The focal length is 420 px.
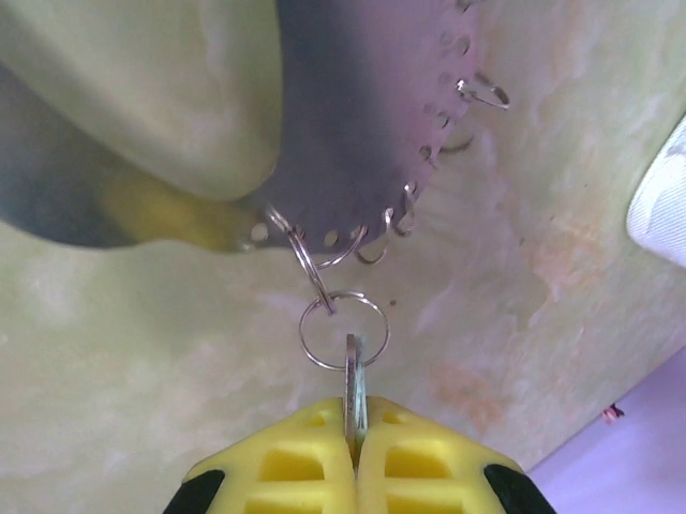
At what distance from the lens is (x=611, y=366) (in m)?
0.378

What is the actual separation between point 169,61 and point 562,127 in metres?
0.146

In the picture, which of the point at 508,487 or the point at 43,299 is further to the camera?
the point at 43,299

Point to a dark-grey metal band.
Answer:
(355, 161)

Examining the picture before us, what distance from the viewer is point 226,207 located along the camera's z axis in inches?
4.38

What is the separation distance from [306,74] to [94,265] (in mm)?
70

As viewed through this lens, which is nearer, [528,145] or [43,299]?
[43,299]

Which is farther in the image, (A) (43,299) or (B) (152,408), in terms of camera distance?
(B) (152,408)

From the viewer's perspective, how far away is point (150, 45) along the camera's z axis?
8.5 centimetres

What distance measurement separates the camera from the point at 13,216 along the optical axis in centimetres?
8.8

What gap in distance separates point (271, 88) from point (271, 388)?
0.108 m

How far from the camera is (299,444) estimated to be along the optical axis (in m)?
0.072

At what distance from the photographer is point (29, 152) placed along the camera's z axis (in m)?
0.084

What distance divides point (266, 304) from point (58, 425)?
0.069 meters

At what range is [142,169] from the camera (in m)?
0.096

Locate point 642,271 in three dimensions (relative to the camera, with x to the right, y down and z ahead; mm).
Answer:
(210, 10, 293)

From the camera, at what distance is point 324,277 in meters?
0.143

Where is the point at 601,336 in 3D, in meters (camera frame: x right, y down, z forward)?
(0.198, 0.061, 0.320)
